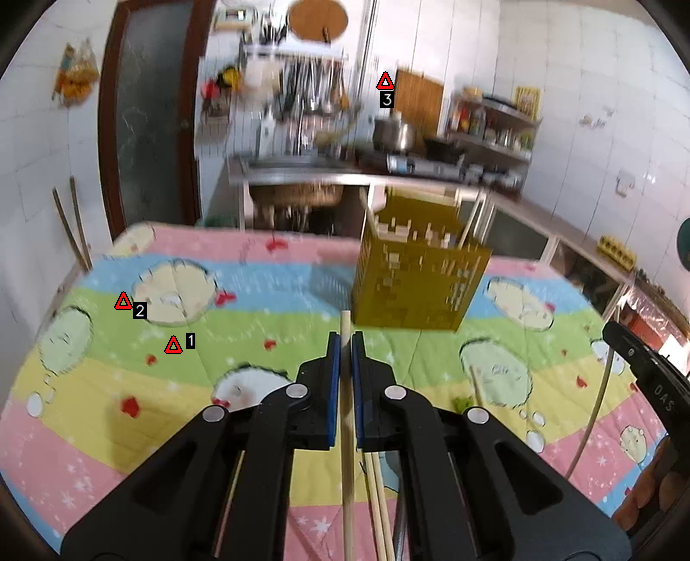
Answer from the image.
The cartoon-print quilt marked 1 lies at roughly 0.26 m from the camera.
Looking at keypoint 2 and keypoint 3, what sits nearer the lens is keypoint 2.
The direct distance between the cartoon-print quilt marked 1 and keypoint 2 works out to 0.13 m.
